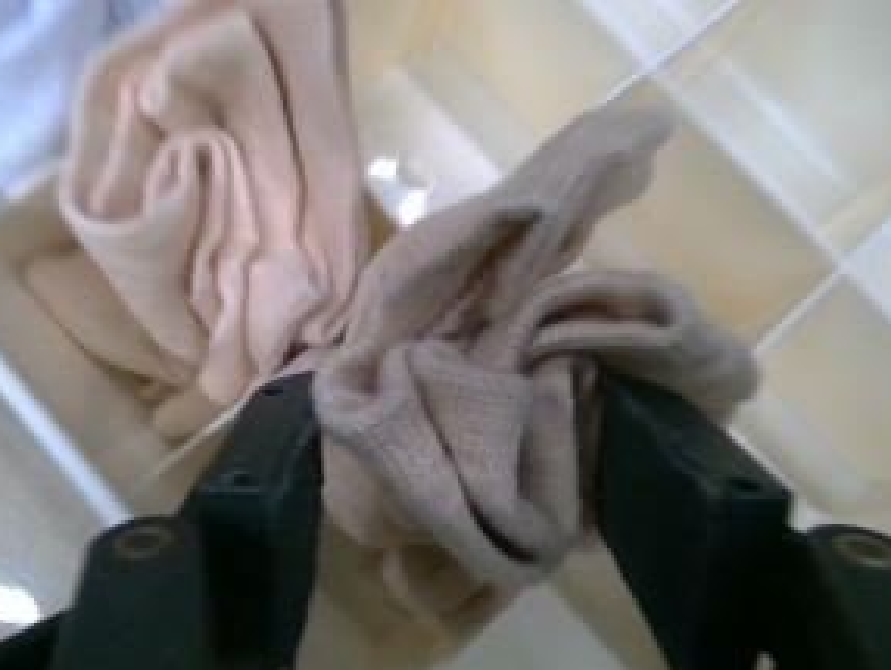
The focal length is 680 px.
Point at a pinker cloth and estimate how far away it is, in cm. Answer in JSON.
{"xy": [456, 378], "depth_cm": 8.6}
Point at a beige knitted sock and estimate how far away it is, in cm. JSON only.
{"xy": [210, 179], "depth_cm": 12.3}
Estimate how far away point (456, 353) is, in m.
0.088
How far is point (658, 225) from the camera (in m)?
0.171
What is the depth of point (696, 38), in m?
0.176
